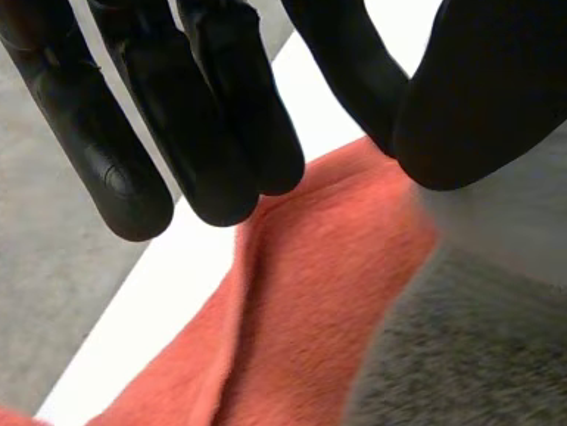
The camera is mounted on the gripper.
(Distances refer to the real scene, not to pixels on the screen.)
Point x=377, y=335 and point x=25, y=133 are 16.1 in apart.
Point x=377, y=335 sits 6.5 in from the camera.
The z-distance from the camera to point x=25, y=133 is 18.9 in.
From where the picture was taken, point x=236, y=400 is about 8.8 in away.
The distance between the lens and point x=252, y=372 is 9.0 in.
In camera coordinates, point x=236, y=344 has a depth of 9.3 in.
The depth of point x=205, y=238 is 16.3 in.
